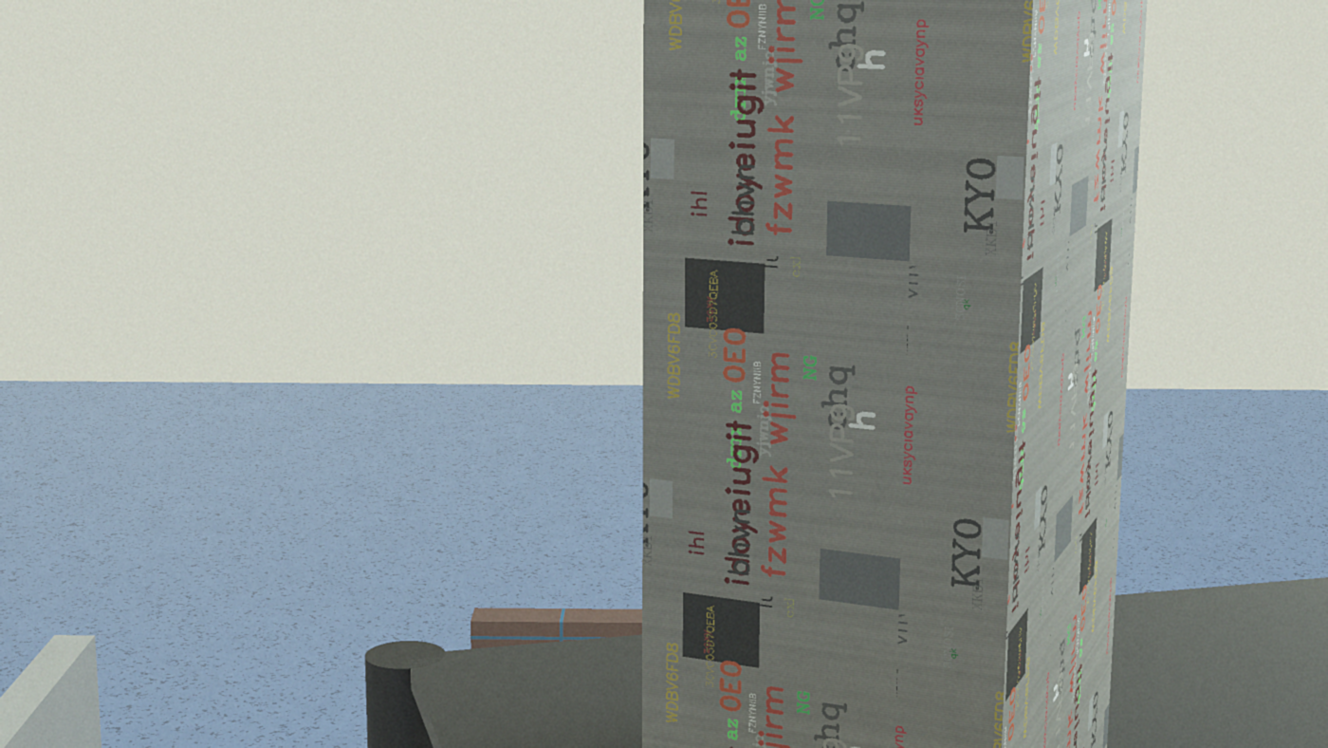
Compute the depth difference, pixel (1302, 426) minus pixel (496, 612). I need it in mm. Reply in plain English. How much farther pixel (1302, 426) is than pixel (496, 612) from the camera: 3502 mm.
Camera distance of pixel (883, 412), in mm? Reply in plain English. The distance between the camera and pixel (883, 412) comes out to 346 mm.
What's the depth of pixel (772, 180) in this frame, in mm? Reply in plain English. In camera coordinates, pixel (772, 180) has a depth of 345 mm.
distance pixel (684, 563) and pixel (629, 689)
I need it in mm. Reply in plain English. The straight-line distance between pixel (684, 563) and pixel (629, 689) is 133 mm.
